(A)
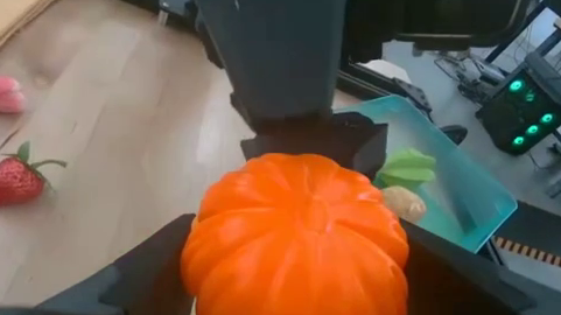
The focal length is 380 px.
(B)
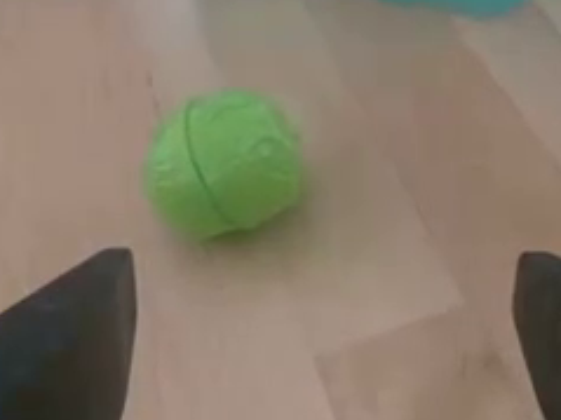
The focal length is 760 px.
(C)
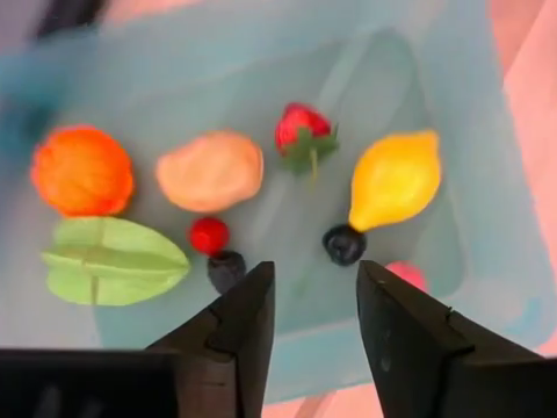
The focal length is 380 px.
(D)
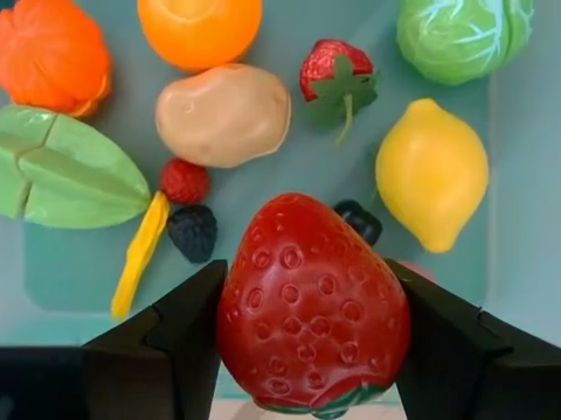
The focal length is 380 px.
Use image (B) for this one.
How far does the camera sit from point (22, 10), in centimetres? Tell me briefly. It's about 37.8 centimetres away.
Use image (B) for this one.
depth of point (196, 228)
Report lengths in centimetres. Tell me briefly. It's about 24.8 centimetres away.
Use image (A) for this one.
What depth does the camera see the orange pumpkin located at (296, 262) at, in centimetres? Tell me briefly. Around 7.7 centimetres.
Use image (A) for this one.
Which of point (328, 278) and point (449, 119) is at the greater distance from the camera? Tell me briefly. It's point (449, 119).
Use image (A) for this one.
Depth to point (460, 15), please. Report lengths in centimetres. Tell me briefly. The camera is 16.0 centimetres from point (460, 15).
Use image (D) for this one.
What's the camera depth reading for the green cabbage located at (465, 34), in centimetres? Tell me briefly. Depth: 14.8 centimetres.
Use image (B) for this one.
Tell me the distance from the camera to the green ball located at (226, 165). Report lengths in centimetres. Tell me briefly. Roughly 23.7 centimetres from the viewpoint.
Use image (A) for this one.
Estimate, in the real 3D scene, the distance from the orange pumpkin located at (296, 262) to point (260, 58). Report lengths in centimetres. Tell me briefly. roughly 5.5 centimetres
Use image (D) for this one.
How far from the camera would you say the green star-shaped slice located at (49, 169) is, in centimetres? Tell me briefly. Roughly 14.4 centimetres from the viewpoint.
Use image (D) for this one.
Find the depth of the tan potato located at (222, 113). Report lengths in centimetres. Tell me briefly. It's 15.1 centimetres away.
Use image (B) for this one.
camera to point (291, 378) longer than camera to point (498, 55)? Nope.
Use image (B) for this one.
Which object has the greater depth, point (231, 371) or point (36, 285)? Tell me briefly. The farther one is point (36, 285).
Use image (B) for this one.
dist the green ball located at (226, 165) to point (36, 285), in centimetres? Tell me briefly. Estimated: 8.4 centimetres.
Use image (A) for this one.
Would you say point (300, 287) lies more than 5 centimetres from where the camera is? Yep.
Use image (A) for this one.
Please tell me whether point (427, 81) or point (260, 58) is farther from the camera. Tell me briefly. My answer is point (427, 81).
